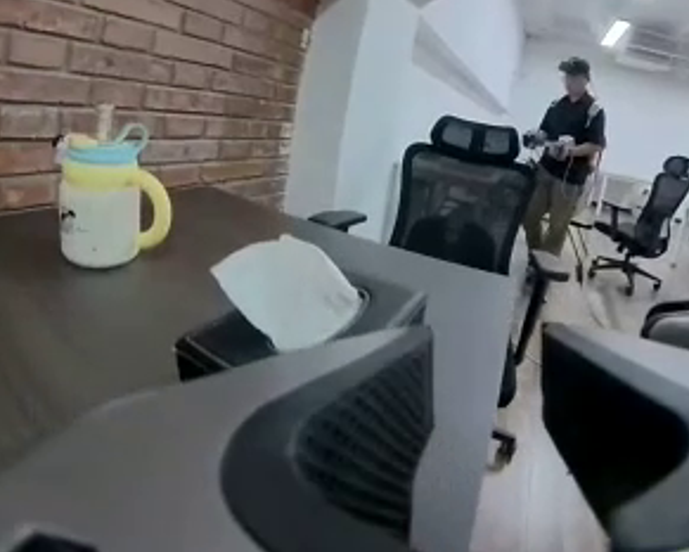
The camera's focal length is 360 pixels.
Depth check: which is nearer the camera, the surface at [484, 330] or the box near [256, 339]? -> The box near [256, 339].
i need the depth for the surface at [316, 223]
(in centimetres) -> About 84.0 cm.
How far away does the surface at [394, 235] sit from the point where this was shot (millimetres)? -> About 1316 mm.
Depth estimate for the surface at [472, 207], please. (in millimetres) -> About 1226 mm.
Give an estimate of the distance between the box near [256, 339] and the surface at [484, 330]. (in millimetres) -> About 334 mm.
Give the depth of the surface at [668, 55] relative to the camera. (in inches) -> About 104.6 in.
